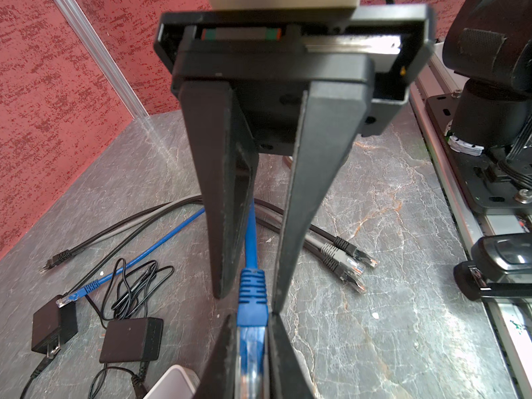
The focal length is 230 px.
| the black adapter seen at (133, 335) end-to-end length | 5.5 cm |
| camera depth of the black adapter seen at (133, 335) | 21.8 cm |
